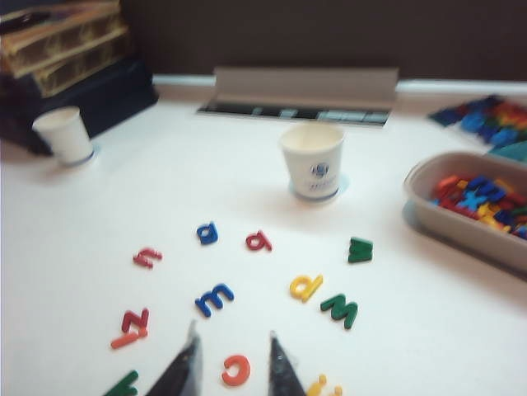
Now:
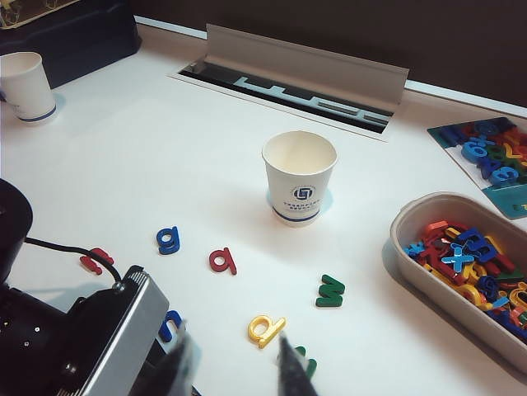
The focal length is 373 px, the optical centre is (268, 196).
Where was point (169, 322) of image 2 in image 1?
[219, 294]
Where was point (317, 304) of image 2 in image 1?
[349, 261]
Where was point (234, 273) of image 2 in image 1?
[270, 249]
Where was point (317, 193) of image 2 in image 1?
[332, 168]
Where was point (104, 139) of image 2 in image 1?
[139, 170]
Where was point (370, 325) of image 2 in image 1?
[401, 270]
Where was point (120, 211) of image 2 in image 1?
[161, 219]
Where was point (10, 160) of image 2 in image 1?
[59, 197]
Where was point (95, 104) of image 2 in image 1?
[126, 146]
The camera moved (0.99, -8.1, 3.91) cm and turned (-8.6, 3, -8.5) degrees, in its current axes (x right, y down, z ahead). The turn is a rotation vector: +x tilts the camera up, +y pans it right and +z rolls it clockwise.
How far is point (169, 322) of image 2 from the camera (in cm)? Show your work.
Match in image 1: (219, 294)
Lens distortion: small
With the camera's turn undone = (219, 294) rotated by (8.6, -3, 8.5) degrees = (191, 227)
Shift in y = 227 - 322 = -95 px
Pixels from centre = 227 - 196 = 31 px
Depth = (focal length * move down - pixels from centre * move ahead) / shift = (373 * (-8.1) - 31 * 3.91) / (-95) = (-3021.3 - 121.21) / (-95) = -3142.51 / (-95) = 33.1 cm
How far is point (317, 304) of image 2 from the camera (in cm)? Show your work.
Match in image 1: (349, 261)
Lens distortion: small
With the camera's turn undone = (349, 261) rotated by (8.6, -3, 8.5) degrees = (322, 214)
Shift in y = 214 - 304 = -90 px
Pixels from centre = 214 - 196 = 18 px
Depth = (focal length * move down - pixels from centre * move ahead) / shift = (373 * (-8.1) - 18 * 3.91) / (-90) = (-3021.3 - 70.38) / (-90) = -3091.68 / (-90) = 34.4 cm
